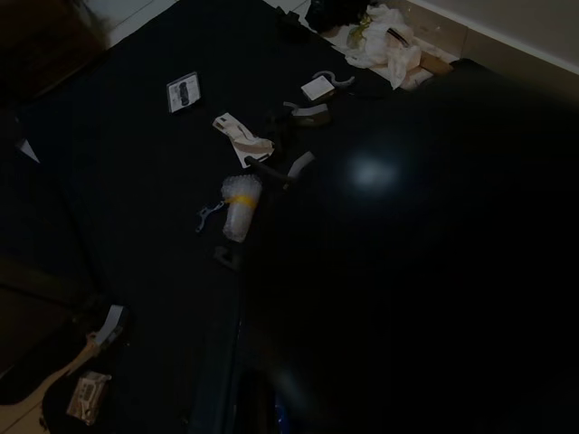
Point to a crumpled white wrapper. Don't guess: give N/A if it isn't shown. -> (242,136)
Compute the depth of the small framed card in camera coordinates. Don't guess: give N/A if it isn't shown. -> About 1091 mm
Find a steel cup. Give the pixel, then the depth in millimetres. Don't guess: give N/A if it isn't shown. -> N/A
